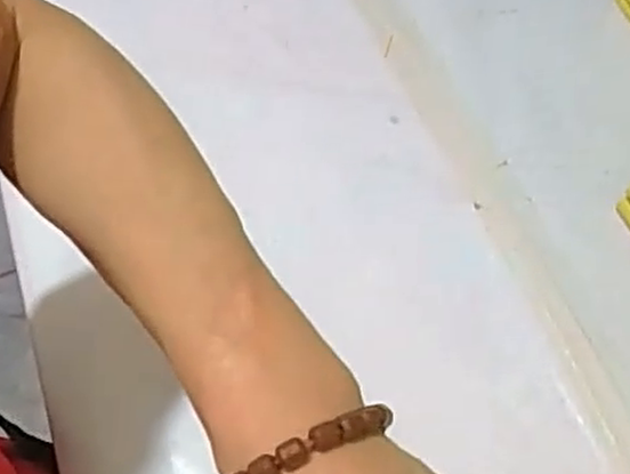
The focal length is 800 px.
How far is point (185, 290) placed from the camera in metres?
0.265

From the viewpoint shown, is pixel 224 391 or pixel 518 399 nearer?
pixel 224 391

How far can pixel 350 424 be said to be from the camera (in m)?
0.245

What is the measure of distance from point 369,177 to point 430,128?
0.062 meters

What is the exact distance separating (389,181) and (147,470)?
25.6cm

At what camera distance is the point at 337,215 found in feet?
1.866

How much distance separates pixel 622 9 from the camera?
683mm

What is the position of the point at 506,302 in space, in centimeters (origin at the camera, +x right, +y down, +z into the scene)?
(12.6, 4.2, 53.3)

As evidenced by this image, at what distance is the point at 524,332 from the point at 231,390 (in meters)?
0.317

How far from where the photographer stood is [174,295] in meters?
0.265

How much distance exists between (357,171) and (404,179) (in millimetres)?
35

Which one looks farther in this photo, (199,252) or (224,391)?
(199,252)

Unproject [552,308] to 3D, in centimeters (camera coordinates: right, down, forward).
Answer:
(15.7, 4.7, 53.3)

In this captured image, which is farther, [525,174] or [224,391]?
[525,174]

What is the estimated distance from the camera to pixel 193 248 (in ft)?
0.906

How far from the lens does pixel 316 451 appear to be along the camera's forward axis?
23.8 cm

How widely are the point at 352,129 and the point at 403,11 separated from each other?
0.138 metres

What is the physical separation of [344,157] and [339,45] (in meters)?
0.106

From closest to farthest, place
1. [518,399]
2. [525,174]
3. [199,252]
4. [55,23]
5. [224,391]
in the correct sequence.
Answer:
1. [224,391]
2. [199,252]
3. [55,23]
4. [518,399]
5. [525,174]

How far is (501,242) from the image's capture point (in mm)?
555

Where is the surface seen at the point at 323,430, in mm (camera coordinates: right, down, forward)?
(2, 56, 239)

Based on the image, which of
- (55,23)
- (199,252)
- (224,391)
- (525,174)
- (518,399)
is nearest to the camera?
(224,391)

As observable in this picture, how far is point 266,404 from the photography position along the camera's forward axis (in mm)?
244
